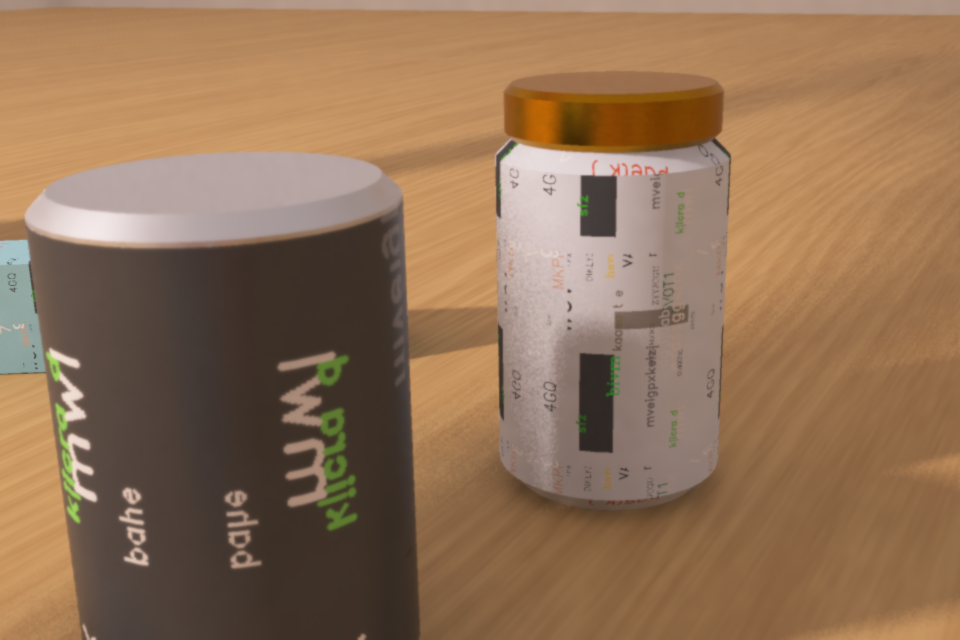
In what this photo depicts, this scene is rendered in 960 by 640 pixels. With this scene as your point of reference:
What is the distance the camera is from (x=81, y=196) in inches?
8.85

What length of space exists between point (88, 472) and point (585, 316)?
139 mm

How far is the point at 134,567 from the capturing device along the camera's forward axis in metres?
0.227

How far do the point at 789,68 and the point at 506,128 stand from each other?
1.238 meters

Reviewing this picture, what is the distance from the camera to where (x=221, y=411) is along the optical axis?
215mm

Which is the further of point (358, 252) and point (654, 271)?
point (654, 271)

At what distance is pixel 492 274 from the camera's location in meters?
0.582

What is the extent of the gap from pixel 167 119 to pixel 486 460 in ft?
2.818

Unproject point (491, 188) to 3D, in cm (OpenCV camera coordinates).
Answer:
(0.8, -8.7, 78.8)

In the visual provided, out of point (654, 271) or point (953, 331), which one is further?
point (953, 331)

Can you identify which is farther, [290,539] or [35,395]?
[35,395]

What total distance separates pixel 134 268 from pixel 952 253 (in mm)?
498

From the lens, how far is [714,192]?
1.038ft

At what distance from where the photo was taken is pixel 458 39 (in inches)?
80.22

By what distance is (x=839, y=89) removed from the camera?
1264 millimetres

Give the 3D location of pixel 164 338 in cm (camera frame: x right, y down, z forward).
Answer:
(-5.6, 0.3, 21.0)

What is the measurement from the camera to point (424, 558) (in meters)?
0.314
